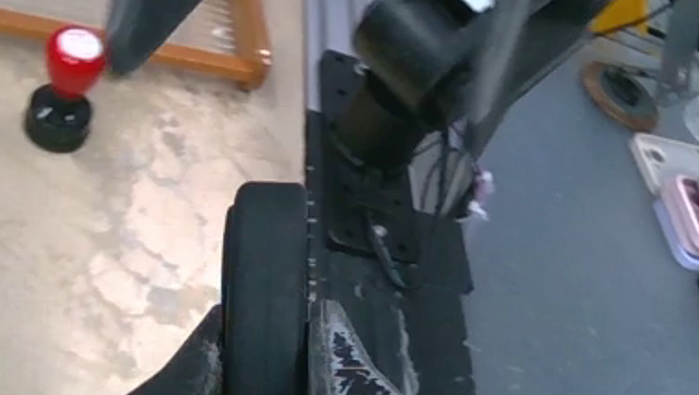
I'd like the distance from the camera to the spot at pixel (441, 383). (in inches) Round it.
Estimated at 20 inches.
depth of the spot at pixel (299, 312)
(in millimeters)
It's about 120 millimeters away.
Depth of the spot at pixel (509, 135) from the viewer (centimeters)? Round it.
Maybe 71 centimeters.
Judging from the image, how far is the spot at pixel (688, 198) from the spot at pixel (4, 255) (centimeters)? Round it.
Best guess: 56 centimeters.
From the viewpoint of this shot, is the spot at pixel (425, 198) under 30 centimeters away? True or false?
False
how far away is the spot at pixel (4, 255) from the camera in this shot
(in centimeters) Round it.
Roughly 43 centimeters.
